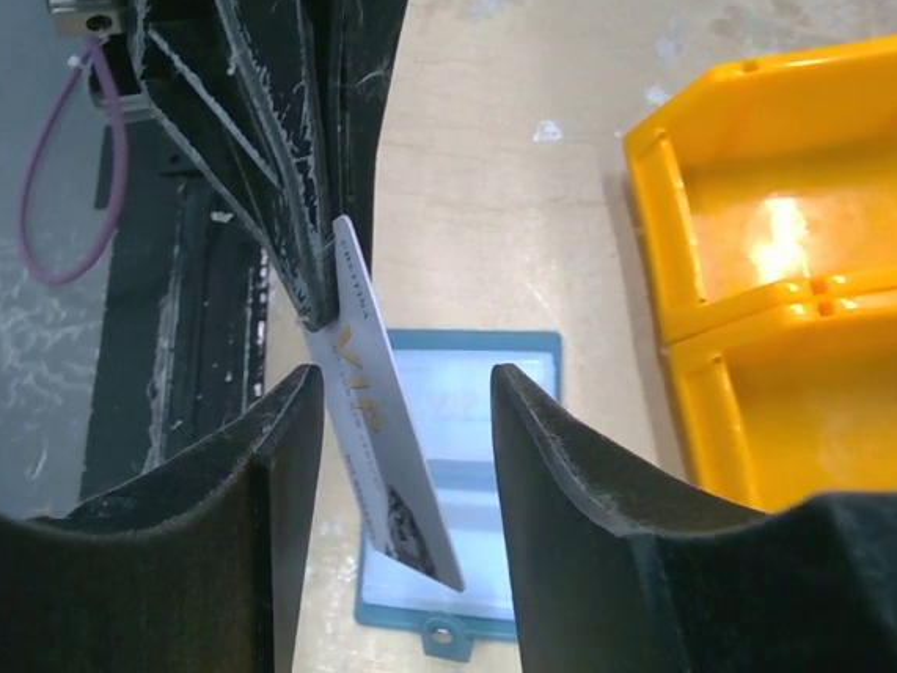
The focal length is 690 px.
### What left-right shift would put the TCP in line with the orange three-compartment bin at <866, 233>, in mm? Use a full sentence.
The left/right displacement of the orange three-compartment bin at <866, 233> relative to the tool tip is 242 mm to the right.

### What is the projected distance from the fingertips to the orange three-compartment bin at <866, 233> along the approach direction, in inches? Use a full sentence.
Counting only the direction the gripper points, the orange three-compartment bin at <866, 233> is ahead of the jaw tips by 6.8 in.

